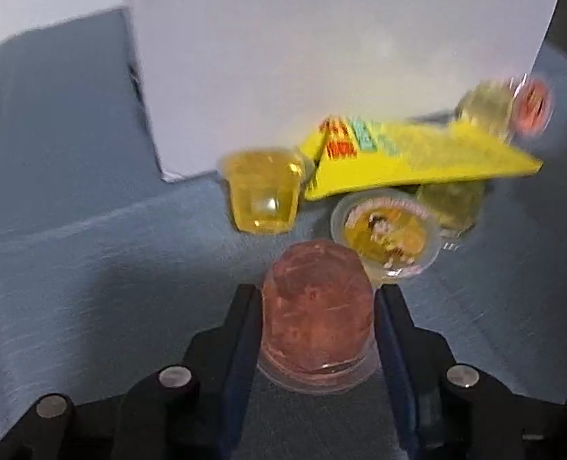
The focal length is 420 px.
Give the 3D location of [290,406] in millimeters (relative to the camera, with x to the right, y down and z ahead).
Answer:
(2, 70, 157)

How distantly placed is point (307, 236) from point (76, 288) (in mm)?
116

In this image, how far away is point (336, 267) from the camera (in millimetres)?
118

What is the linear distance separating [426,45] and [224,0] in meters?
0.125

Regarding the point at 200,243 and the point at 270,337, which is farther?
the point at 200,243

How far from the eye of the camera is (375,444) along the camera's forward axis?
0.147 meters

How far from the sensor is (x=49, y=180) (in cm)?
22.5

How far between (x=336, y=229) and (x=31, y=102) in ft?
0.844

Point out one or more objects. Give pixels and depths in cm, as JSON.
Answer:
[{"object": "pink jelly cup", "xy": [317, 320], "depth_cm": 10.9}]

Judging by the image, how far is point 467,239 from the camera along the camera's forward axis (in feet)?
0.686

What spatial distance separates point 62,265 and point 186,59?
116mm

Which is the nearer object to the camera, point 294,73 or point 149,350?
point 149,350

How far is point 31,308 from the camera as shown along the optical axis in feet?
0.576

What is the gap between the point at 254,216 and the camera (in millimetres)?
197

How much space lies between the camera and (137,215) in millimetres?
213

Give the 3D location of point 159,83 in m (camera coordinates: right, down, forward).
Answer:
(-0.057, -0.064, 0.176)

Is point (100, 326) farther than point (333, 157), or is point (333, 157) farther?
point (333, 157)

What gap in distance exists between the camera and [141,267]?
0.634 ft
